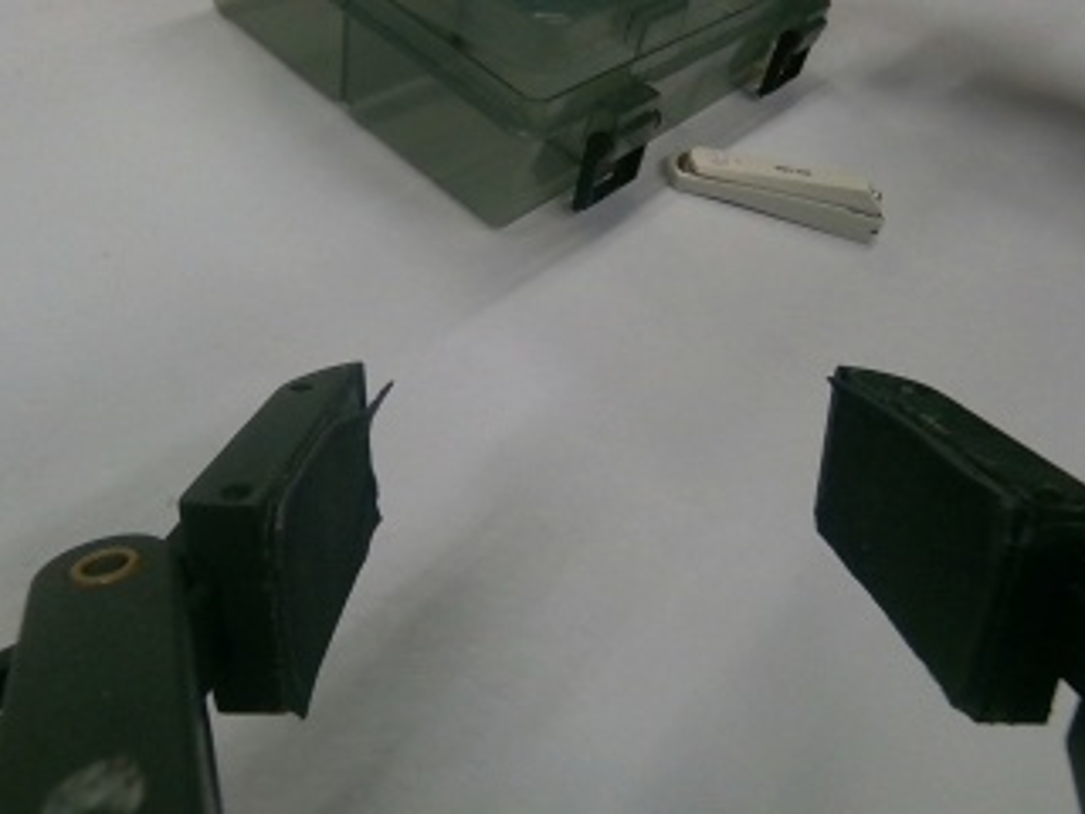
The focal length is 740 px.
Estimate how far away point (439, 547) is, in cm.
14.9
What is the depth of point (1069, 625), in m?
0.071
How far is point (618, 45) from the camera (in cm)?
19.1
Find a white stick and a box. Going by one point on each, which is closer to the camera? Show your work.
White stick: at (778, 184), depth ≈ 23.3 cm
Box: at (534, 79), depth ≈ 17.3 cm
Comparison: 17.3 < 23.3
Closer: box
